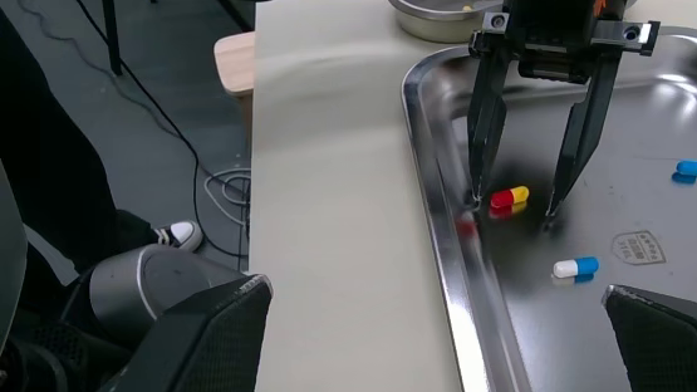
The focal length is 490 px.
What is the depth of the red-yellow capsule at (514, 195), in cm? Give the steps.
Physical span ~ 2.0 cm
Endpoints: (490, 202), (528, 192)
Apparent span = sqrt((528 - 490)**2 + (202 - 192)**2) = 39 px
Depth = focal length * physical span / apparent span = 490 * 2.0 / 39 = 25.1 cm
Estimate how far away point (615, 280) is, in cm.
21.9
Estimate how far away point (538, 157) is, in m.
0.270
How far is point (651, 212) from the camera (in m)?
0.242
